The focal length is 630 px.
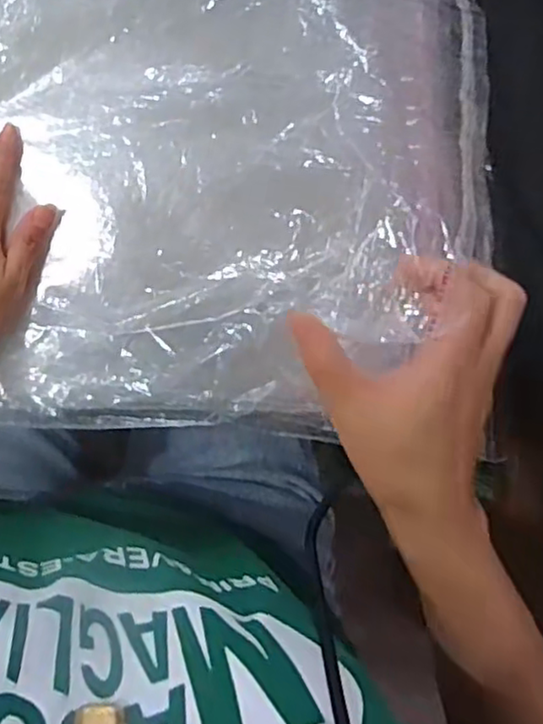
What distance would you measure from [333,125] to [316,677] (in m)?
0.290

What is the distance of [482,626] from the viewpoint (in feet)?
1.171

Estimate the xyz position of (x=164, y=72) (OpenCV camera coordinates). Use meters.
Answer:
(-0.069, -0.191, 0.378)

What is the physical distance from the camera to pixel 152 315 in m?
0.392

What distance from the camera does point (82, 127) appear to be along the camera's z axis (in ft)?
1.233

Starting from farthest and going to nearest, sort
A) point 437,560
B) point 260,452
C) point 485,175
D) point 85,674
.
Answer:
point 260,452 > point 485,175 > point 437,560 > point 85,674

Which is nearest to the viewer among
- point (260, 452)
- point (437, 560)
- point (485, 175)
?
point (437, 560)

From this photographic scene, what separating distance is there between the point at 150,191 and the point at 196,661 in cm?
25.1

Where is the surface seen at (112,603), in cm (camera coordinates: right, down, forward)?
(-7.7, 10.6, 31.2)

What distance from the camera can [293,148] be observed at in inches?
15.47

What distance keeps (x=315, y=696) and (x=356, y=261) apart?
0.223m

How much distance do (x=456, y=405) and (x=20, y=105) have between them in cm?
31.1

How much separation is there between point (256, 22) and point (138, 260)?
173 millimetres

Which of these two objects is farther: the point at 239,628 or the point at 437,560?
the point at 437,560

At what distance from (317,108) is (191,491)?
0.348 m

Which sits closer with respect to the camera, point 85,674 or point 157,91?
point 85,674

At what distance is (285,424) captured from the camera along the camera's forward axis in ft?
1.334

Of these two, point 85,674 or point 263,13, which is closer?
point 85,674

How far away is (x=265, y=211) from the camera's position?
0.396 metres

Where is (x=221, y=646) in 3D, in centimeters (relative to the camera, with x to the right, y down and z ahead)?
(-2.5, 10.9, 28.8)

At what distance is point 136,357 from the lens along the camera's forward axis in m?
0.394

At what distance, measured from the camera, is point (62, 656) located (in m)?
0.279

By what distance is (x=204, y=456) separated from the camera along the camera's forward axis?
0.602 metres
